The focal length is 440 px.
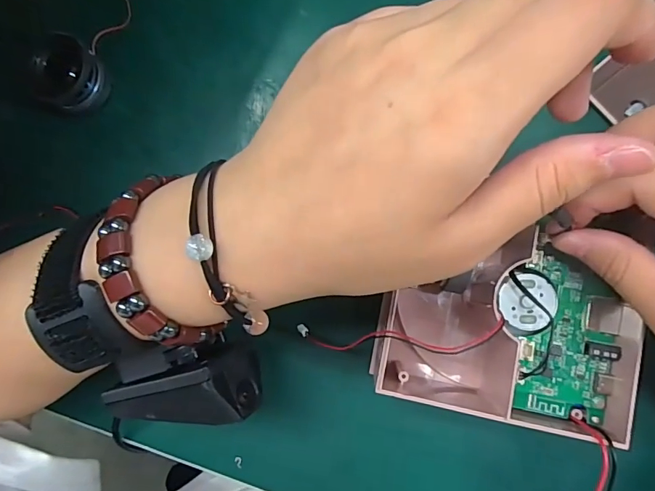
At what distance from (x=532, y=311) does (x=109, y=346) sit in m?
0.171

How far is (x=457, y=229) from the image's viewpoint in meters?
0.118

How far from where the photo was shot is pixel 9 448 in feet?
0.591

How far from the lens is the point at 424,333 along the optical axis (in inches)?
8.83

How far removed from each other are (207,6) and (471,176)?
21.5 centimetres

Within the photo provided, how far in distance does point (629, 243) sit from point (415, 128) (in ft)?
0.380

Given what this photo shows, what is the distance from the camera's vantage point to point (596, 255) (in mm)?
174

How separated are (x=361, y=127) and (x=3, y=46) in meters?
0.275

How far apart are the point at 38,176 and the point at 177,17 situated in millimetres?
132

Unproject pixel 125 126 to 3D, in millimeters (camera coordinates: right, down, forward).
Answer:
(-118, -70, 252)

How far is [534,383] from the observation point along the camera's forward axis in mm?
195

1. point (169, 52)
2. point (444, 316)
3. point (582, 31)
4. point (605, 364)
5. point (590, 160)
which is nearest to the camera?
point (582, 31)

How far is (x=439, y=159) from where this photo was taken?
105 mm

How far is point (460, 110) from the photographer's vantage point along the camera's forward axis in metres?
0.102

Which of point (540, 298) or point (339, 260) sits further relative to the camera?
point (540, 298)

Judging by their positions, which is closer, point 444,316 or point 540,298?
point 540,298

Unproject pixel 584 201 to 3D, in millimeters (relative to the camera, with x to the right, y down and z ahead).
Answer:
(96, -17, 168)

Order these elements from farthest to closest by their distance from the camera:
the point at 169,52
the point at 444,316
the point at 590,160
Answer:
the point at 169,52
the point at 444,316
the point at 590,160

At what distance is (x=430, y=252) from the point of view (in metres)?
0.120

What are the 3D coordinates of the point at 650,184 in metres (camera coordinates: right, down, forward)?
(0.108, -0.020, 0.150)

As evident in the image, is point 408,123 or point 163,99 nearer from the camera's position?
point 408,123

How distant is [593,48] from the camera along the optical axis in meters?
0.099
